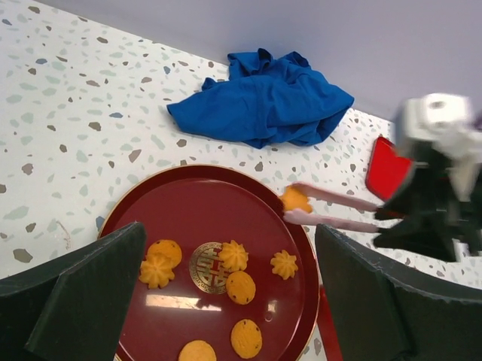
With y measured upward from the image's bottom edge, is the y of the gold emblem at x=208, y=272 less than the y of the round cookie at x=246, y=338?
no
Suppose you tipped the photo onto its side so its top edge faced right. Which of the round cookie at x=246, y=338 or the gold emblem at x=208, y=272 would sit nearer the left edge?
the round cookie
